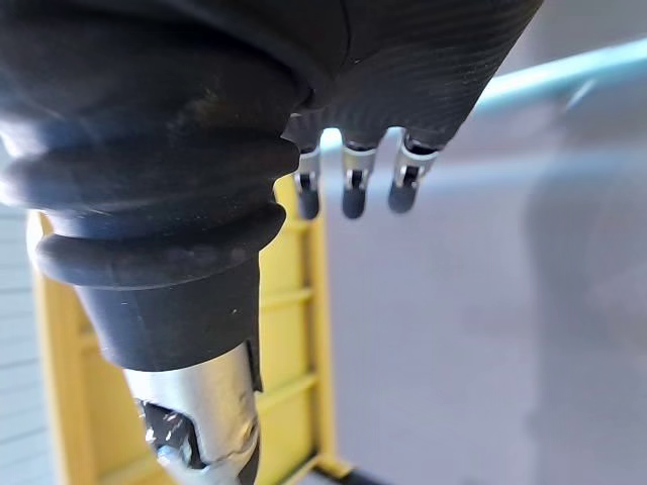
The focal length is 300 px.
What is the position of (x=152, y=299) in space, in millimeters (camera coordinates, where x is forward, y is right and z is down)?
(78, -42, 11)

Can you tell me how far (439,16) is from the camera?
0.230 feet

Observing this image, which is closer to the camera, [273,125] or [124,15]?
[124,15]

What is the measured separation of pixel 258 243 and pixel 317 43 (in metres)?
0.047

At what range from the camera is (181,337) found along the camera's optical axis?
0.086 metres

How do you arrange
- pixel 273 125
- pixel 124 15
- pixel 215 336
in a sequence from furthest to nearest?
pixel 215 336
pixel 273 125
pixel 124 15

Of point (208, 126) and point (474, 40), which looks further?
point (474, 40)

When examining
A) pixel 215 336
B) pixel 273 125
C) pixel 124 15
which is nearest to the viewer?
pixel 124 15

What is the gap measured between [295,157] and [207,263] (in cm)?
3.4

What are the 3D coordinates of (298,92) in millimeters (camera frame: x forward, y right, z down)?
(69, -4, -37)

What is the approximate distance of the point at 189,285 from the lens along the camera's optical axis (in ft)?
0.262

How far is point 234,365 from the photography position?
0.096 metres

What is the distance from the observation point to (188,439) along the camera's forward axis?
0.091 m

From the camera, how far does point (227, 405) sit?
0.096 m

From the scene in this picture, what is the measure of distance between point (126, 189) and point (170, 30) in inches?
1.04

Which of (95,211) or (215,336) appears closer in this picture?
(95,211)

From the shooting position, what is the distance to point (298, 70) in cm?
6.1

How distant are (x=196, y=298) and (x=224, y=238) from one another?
21 millimetres

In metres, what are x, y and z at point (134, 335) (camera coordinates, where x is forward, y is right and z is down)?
(0.080, -0.048, 0.021)

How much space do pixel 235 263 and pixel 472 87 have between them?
0.091m

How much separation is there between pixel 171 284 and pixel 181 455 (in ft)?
0.183

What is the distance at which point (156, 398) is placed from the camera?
8.8 centimetres

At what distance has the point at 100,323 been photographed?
0.079m
